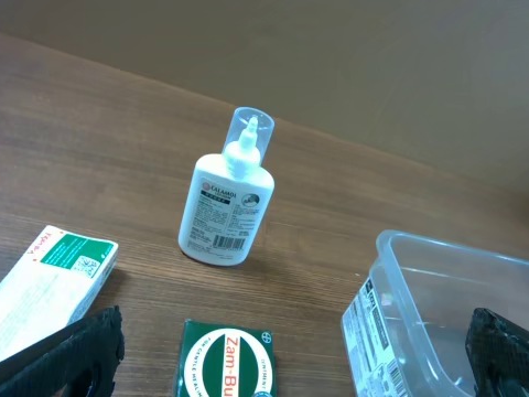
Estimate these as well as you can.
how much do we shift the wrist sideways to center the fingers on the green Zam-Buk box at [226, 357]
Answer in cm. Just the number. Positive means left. 4.4
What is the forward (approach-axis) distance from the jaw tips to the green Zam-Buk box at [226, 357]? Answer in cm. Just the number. 8.7
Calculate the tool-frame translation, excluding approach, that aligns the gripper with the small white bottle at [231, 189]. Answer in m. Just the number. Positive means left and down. (0.048, 0.038)
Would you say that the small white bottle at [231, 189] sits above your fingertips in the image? yes
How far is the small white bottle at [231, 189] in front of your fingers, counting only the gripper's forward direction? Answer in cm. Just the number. 17.0
